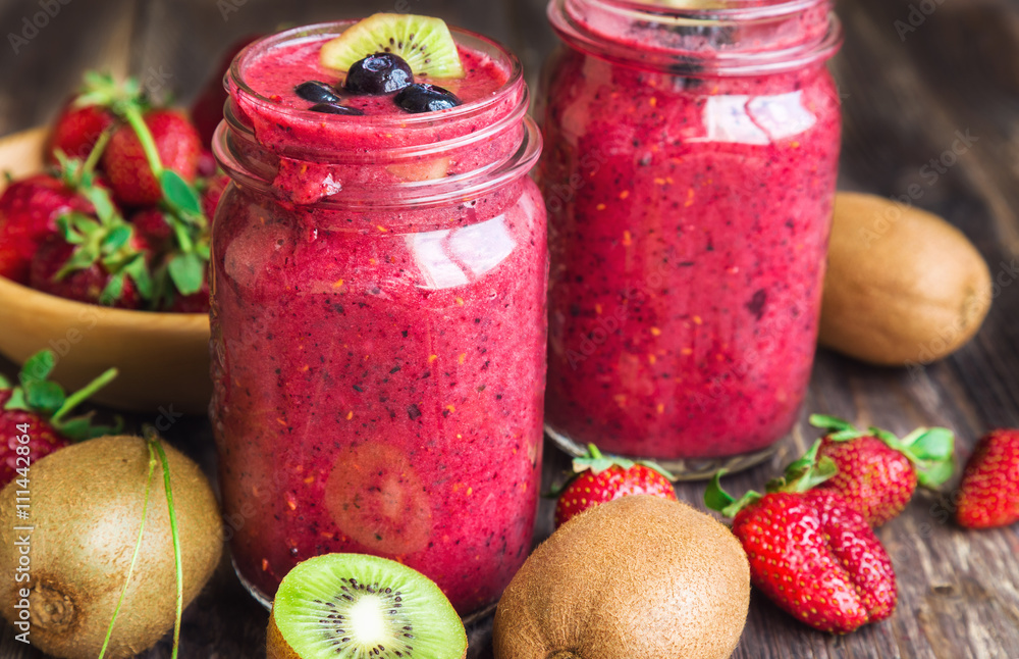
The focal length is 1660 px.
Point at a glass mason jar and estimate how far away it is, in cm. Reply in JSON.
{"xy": [379, 333], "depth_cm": 38.0}
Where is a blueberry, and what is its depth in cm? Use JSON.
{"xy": [426, 98], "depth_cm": 37.6}
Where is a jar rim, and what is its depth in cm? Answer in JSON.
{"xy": [377, 118], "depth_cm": 36.8}
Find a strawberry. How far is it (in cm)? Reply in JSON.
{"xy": [810, 549], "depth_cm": 42.3}
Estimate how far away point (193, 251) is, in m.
0.486
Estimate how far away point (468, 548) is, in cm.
41.6
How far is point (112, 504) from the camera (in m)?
0.402
